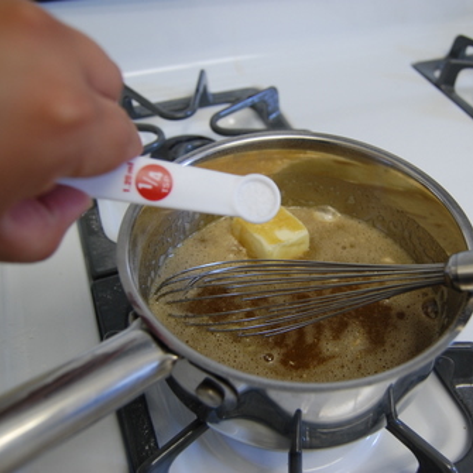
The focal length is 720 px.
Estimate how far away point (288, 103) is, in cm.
52.4
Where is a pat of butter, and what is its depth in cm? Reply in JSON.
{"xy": [273, 236], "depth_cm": 39.5}
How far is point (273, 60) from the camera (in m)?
0.57
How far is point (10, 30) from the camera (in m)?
0.24
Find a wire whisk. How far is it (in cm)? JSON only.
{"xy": [285, 291], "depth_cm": 35.5}
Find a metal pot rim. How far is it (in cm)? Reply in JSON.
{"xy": [281, 383], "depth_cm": 27.7}
